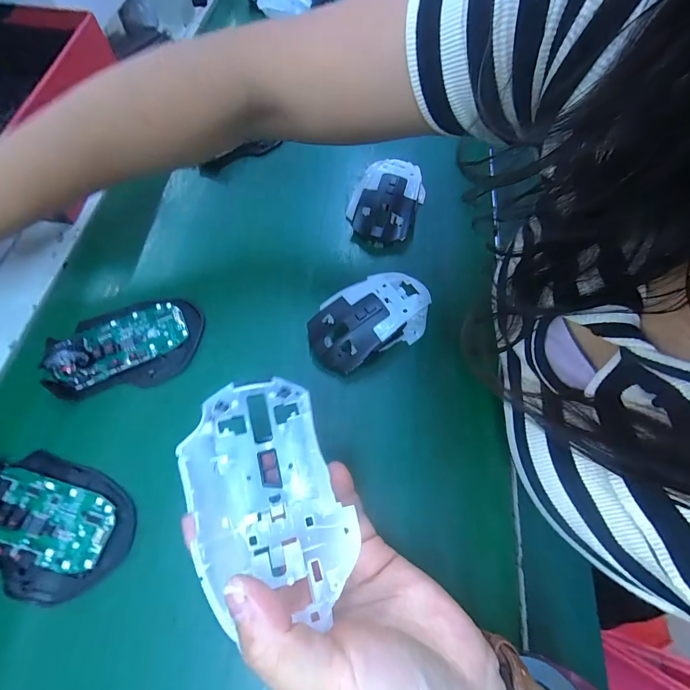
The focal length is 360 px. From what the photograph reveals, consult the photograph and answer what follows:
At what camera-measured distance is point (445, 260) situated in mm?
346

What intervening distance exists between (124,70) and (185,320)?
0.173 meters

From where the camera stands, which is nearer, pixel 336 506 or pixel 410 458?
pixel 336 506

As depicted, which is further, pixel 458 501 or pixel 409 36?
pixel 458 501

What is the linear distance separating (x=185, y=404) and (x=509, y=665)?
0.855ft

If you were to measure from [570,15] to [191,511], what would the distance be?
0.899ft

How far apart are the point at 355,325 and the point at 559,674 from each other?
22.7 centimetres

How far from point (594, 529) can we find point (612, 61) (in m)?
0.227

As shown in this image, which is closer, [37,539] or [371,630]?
[371,630]

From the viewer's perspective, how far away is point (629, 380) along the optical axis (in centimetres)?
18.1

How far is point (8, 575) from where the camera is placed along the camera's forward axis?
239 millimetres

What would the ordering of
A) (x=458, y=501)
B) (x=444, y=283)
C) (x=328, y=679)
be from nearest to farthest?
(x=328, y=679), (x=458, y=501), (x=444, y=283)

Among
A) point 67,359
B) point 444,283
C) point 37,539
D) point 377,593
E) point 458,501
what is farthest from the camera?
point 444,283

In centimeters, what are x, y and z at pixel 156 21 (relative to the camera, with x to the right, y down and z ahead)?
(-25.6, -43.9, 48.0)

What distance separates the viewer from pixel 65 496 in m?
0.255

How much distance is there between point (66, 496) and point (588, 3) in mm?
398

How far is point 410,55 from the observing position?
7.53 inches

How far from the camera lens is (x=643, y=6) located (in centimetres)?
13.9

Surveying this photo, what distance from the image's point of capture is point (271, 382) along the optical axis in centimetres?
19.5

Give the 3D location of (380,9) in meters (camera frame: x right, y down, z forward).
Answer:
(0.022, -0.209, 0.216)

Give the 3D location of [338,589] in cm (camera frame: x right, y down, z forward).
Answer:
(-0.2, 10.5, 16.1)

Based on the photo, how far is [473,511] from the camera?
0.974 ft

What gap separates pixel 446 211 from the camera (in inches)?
14.13
